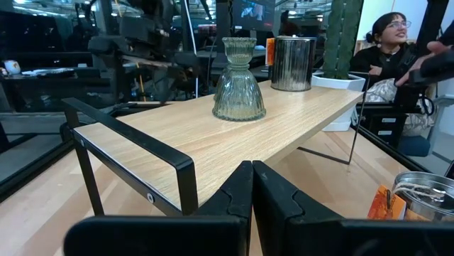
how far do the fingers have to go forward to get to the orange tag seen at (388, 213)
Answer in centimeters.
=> About 10.4 centimeters.
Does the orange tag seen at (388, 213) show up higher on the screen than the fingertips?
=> No.
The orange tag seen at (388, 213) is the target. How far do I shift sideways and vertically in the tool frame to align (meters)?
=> Right 0.161 meters, down 0.113 meters.
